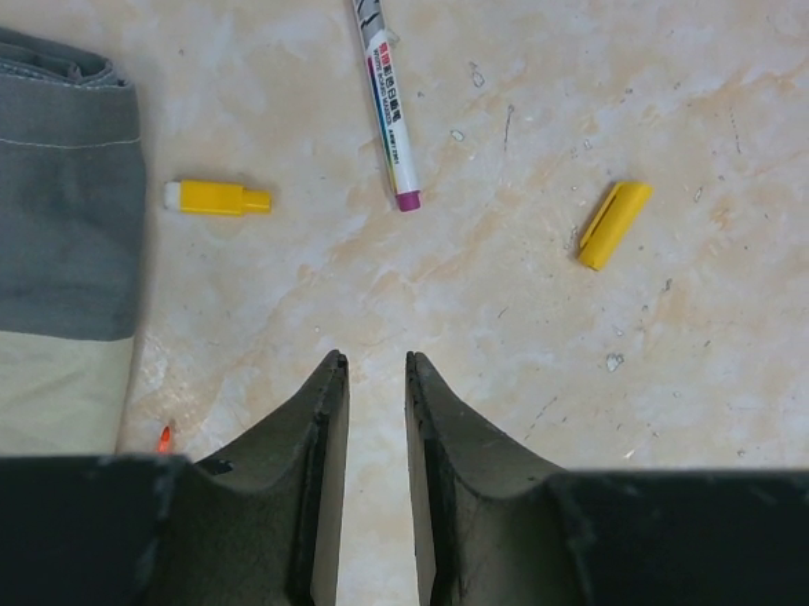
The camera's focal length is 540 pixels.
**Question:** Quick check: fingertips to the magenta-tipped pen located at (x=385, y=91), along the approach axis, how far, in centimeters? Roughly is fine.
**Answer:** 12 cm

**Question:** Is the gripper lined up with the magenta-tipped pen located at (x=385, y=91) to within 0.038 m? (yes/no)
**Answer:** Yes

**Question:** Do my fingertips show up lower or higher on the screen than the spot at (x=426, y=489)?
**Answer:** Higher

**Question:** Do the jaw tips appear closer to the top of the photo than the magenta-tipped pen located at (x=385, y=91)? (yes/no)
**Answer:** No

